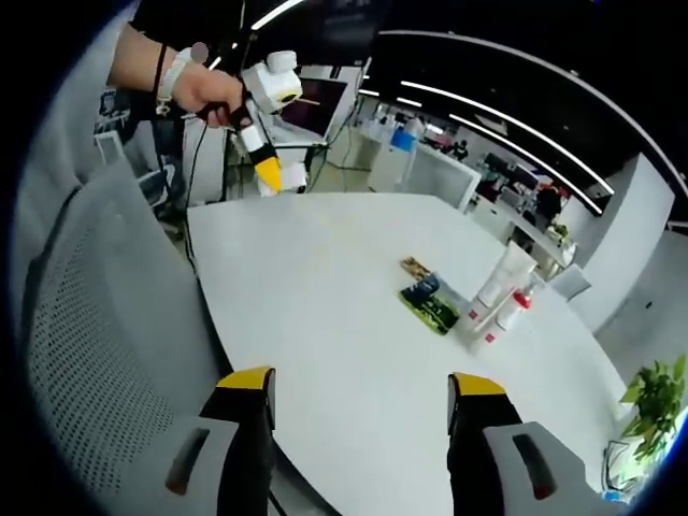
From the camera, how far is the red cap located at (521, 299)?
300 mm
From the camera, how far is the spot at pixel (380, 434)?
208 mm
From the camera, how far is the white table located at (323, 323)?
312 mm
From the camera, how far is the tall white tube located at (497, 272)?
333 mm
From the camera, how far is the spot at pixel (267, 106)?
227 mm
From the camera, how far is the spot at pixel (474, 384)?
83 mm
